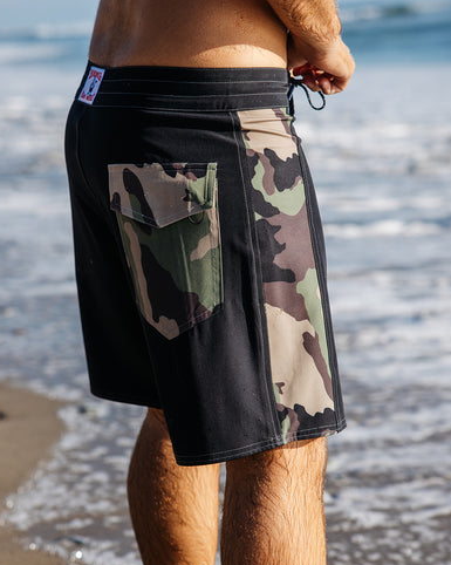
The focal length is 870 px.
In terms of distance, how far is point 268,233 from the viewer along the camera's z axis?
5.08ft

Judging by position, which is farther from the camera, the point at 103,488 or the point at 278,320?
the point at 103,488

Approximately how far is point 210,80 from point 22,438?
6.65 feet

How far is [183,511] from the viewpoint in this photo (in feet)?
6.21

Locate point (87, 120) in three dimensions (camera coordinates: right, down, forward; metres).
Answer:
(-0.27, -0.32, 1.68)

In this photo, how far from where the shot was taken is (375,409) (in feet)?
11.0

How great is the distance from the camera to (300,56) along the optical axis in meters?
1.71

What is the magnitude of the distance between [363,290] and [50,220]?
2.70 metres

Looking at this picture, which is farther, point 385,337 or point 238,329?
point 385,337

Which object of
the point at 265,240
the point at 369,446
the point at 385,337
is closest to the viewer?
the point at 265,240

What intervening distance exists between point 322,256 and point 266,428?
1.12 feet

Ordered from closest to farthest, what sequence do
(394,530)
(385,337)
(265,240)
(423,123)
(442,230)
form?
(265,240) → (394,530) → (385,337) → (442,230) → (423,123)

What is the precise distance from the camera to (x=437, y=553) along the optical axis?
97.2 inches

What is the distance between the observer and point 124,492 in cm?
283

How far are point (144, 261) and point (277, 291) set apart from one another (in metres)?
0.25

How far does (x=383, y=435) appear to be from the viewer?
3165 millimetres

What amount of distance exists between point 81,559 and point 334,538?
73 cm

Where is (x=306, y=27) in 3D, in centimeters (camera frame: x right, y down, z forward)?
(15, -48, 161)

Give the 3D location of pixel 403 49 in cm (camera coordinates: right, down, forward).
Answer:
(498, -651, 2419)

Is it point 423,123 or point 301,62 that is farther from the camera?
point 423,123

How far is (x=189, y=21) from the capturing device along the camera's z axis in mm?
1554

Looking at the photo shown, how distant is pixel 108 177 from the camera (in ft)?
5.33

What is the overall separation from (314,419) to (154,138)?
1.92 ft
